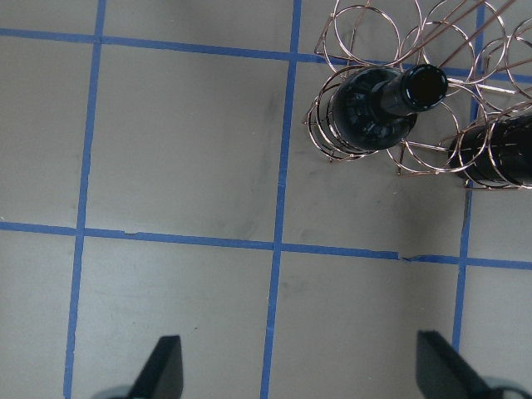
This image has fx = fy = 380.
Tell me the sideways distance I'd have to cover to line up with the basket at 391,34. Report lengths in mm.
Answer: Around 141 mm to the right.
From the tips of the fingers, how far forward along the approach axis is the basket at 391,34 in mm?
Answer: 343 mm more.
Identify whether the end effector should move up or down in the wrist image to point at the basket at 391,34.
Answer: Move the hand up.
